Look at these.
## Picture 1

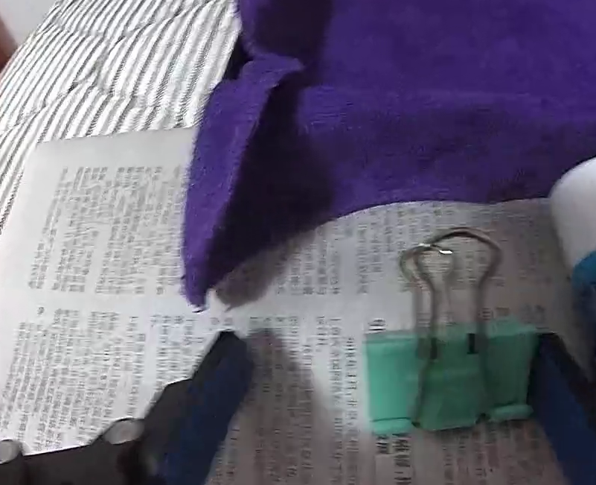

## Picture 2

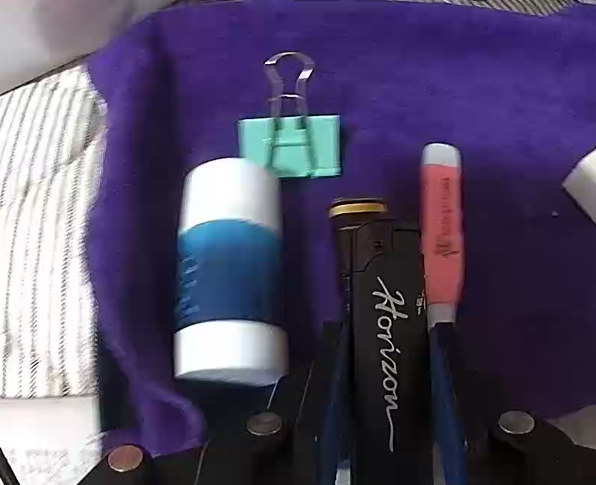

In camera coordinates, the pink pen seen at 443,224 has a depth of 17.7 cm.
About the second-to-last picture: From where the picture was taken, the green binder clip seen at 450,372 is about 10.1 cm away.
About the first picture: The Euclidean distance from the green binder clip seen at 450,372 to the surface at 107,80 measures 21.2 cm.
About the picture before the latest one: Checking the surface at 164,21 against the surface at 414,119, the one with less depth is the surface at 414,119.
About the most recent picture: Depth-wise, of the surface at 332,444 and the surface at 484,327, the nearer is the surface at 332,444.
